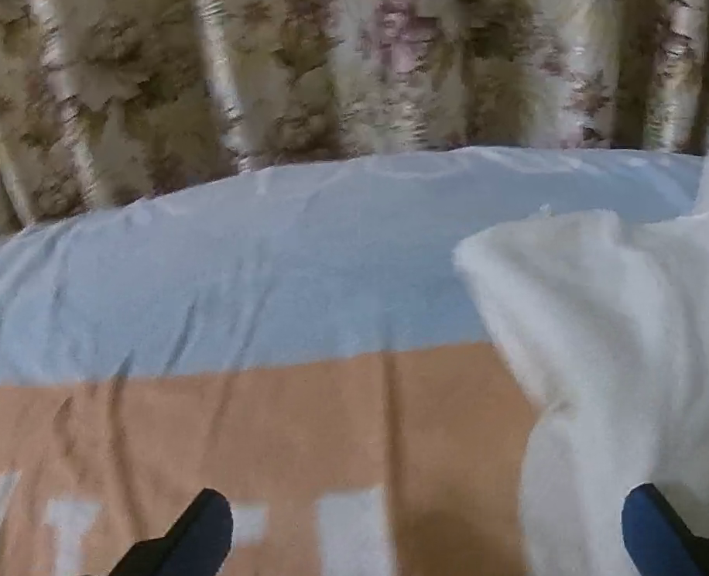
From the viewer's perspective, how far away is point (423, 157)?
0.41m

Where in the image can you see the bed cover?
[268,430]

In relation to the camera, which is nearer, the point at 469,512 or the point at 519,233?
the point at 469,512

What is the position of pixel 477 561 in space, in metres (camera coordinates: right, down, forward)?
(0.039, 0.090, 0.134)

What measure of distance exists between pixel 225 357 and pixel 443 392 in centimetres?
11.2

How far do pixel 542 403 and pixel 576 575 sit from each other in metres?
0.07

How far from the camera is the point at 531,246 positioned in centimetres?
18.5

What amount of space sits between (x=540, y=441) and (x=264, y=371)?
13.0 centimetres

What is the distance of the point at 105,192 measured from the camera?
0.58 metres

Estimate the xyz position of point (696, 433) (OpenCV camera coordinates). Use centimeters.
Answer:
(10.2, 4.2, 11.1)

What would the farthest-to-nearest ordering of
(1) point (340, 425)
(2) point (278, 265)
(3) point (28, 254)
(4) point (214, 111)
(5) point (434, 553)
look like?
(4) point (214, 111), (3) point (28, 254), (2) point (278, 265), (1) point (340, 425), (5) point (434, 553)

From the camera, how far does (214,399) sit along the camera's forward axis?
214mm

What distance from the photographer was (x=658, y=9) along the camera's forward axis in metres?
0.45

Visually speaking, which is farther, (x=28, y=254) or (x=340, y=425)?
(x=28, y=254)

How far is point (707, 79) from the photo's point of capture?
472 mm

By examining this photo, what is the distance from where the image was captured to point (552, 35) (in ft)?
1.61

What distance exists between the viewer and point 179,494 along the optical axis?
174mm

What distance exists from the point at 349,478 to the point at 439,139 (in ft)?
1.54
